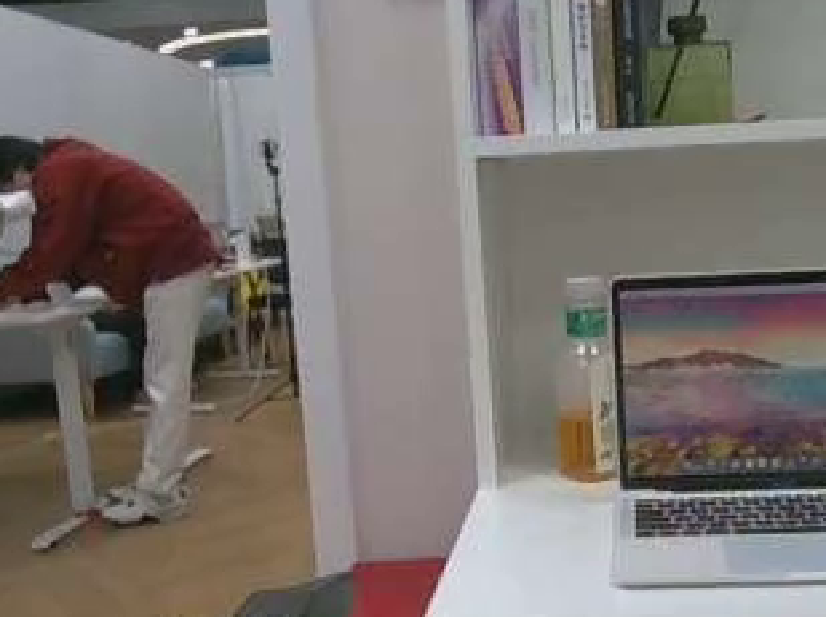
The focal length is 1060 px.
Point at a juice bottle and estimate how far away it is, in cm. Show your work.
Location: (584, 369)
Edge pixels: (588, 279), (588, 482)
Span in pixels = 482 − 279 = 203 px
Physical span ≈ 20.2 cm
Distance from the camera = focal length × physical span ÷ span in pixels = 1060 × 20.2 ÷ 203 = 105.5 cm
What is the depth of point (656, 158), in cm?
121.2
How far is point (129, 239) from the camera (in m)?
3.328
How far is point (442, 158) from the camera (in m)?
1.241
